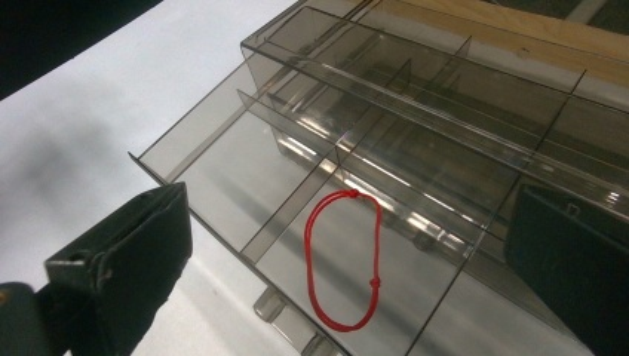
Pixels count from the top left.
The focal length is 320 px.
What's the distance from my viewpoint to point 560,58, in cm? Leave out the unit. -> 19.5
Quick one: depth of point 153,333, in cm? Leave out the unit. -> 20.3
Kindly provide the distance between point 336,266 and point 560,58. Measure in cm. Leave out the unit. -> 18.8
